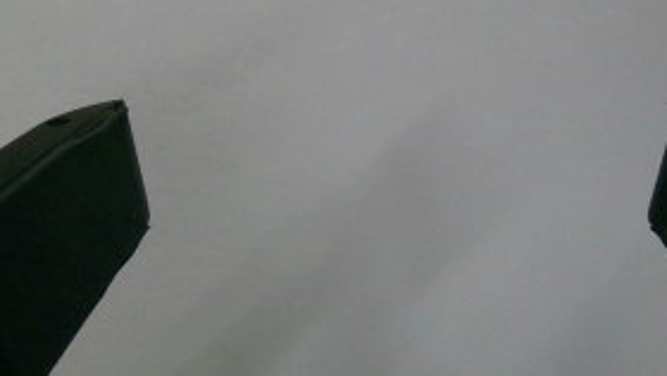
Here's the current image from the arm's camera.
the surface at (396,367) z-depth ... 0.154 m.
the surface at (534,132) z-depth ... 0.191 m.
the surface at (144,13) z-depth ... 0.202 m.
